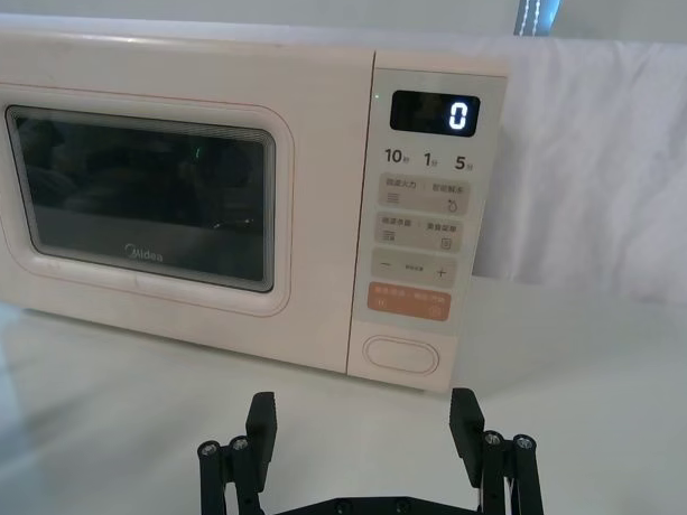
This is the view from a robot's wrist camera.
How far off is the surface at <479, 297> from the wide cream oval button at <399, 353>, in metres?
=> That's roughly 0.231m.
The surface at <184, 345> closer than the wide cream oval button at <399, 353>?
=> no
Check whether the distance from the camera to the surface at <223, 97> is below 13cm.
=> no
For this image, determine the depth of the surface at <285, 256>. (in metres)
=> Approximately 0.330m.
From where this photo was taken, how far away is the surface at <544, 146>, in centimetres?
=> It's roughly 60.0cm from the lens.
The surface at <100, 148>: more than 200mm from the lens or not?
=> yes
